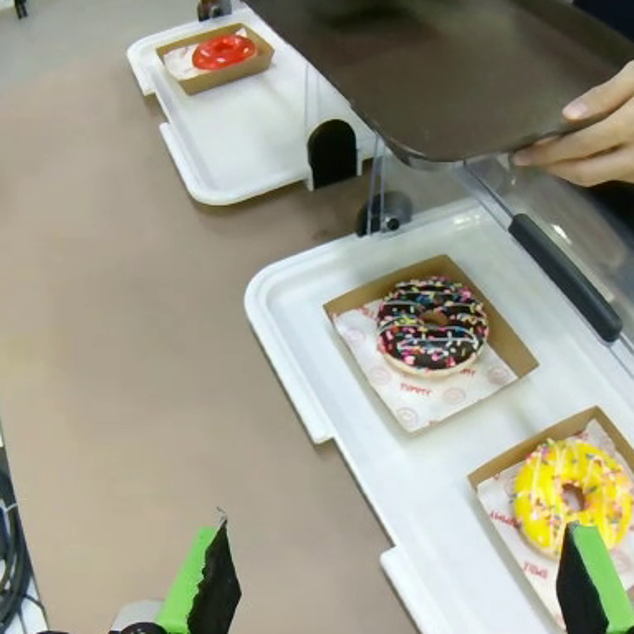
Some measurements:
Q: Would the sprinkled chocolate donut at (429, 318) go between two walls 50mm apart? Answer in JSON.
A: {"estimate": false}
